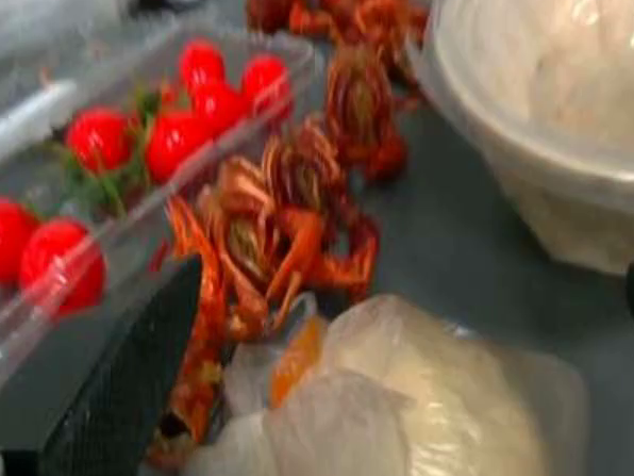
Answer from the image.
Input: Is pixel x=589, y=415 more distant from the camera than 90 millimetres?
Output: yes
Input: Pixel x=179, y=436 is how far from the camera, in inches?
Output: 7.3 inches
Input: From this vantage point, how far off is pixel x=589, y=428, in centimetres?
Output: 18.3 centimetres
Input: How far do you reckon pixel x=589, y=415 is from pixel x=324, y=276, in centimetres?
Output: 12.1 centimetres
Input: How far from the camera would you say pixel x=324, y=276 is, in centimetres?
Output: 24.3 centimetres
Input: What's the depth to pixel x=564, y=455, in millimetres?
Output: 175 millimetres
